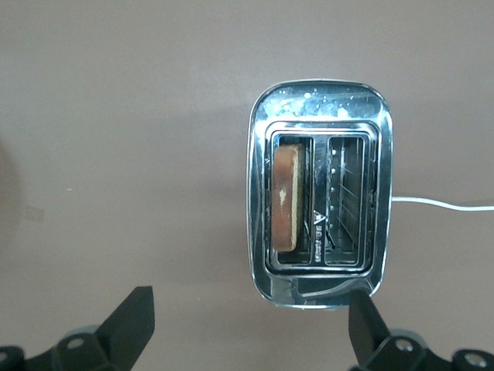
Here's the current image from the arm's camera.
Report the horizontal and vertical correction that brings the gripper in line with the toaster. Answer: Right: 57mm and up: 100mm.
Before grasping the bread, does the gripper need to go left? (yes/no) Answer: No.
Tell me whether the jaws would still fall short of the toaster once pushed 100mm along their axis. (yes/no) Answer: Yes.
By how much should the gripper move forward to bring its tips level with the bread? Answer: 142mm.
